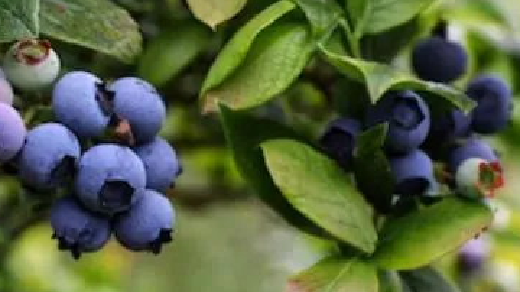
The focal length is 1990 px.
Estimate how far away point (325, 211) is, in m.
0.454
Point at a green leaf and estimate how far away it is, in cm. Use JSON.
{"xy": [392, 80], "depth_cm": 44.3}
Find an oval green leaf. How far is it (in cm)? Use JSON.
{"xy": [431, 233], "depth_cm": 45.5}
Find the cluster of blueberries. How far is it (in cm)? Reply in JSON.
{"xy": [80, 148], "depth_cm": 43.6}
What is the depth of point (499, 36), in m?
0.607
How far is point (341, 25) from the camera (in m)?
0.469
